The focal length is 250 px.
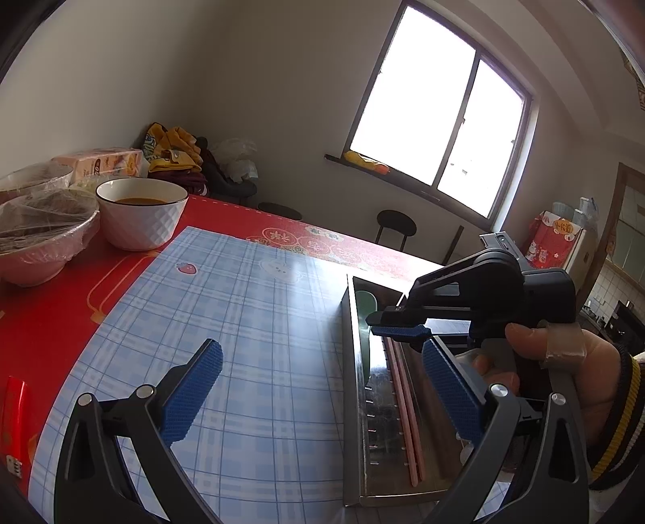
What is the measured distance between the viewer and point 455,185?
153.5 cm

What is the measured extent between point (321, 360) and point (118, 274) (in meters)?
0.250

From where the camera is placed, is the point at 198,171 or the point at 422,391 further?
the point at 198,171

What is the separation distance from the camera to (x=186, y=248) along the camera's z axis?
32.3 cm

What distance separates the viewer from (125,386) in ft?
0.406

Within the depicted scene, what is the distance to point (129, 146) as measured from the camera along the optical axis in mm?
583

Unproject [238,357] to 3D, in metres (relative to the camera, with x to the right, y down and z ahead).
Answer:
(-0.071, 0.078, 0.199)

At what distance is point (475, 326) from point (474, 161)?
187.4 cm

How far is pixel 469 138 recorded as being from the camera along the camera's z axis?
4.527ft

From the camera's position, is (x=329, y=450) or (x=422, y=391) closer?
(x=329, y=450)

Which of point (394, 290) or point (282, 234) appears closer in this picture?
point (394, 290)

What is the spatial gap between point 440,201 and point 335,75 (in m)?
0.985

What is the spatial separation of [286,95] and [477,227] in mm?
1526

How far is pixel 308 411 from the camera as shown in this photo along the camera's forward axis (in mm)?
173

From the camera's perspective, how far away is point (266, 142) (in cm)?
112.8

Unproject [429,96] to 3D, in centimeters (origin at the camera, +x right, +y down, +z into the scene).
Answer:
(71.0, -112.2, 121.7)

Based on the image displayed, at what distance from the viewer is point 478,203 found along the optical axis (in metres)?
1.626

